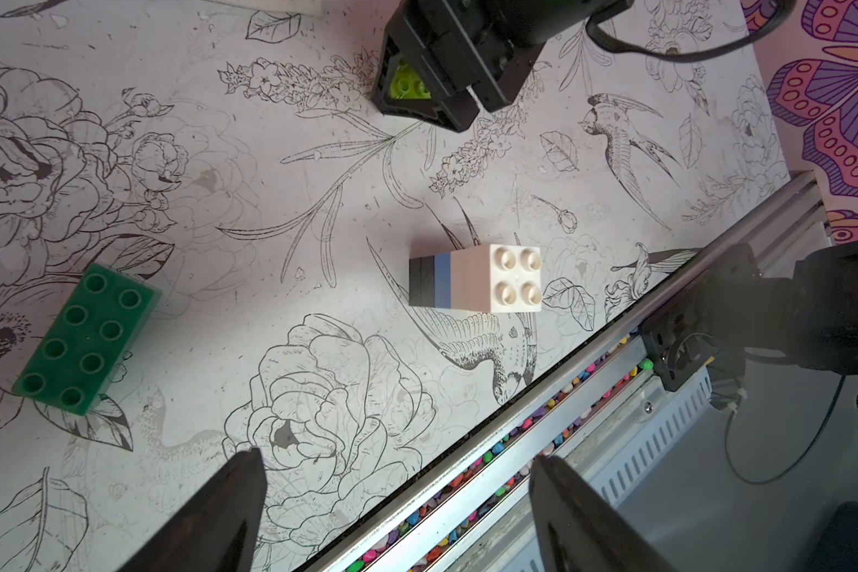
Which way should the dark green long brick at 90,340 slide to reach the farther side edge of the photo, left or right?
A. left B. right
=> B
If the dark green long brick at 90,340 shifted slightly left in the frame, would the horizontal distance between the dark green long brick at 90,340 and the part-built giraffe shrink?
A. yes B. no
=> B
